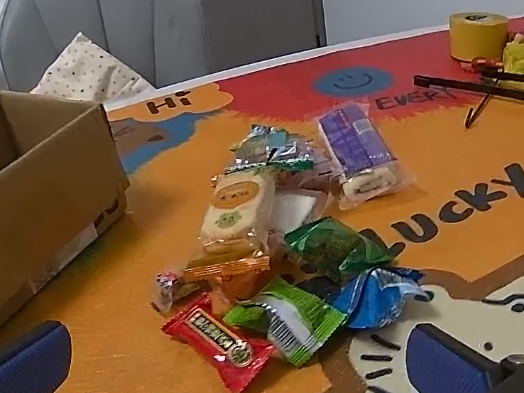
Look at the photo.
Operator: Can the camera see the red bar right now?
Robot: yes
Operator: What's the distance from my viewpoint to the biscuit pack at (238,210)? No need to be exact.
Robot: approx. 32 cm
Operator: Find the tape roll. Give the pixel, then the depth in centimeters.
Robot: (479,33), 58 cm
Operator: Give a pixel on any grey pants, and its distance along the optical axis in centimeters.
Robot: can't see any grey pants
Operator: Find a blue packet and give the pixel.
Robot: (383,299)
